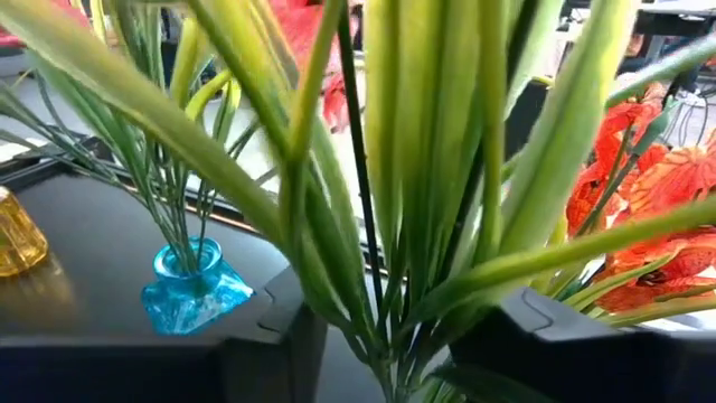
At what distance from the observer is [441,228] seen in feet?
0.235

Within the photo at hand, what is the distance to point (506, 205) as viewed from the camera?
2.70 inches

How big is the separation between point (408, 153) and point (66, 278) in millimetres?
492

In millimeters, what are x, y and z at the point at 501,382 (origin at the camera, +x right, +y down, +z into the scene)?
(27, 34, 68)

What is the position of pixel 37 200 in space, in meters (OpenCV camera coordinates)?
(-0.477, 0.001, 0.538)

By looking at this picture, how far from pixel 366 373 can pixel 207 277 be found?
167 millimetres

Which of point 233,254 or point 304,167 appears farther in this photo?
point 233,254

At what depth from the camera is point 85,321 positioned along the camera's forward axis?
1.189ft

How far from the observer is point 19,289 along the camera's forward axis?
1.292 feet

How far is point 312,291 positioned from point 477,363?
3.9 centimetres

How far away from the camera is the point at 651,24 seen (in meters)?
2.334

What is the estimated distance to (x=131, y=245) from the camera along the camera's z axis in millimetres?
460

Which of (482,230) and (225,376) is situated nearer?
(225,376)

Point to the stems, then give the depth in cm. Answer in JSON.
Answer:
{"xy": [392, 358], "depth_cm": 8.4}

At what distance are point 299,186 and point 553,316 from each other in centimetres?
5.0

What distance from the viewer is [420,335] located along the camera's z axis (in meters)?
0.080

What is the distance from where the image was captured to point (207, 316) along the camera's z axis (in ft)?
0.852

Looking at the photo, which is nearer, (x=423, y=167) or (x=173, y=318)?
(x=423, y=167)
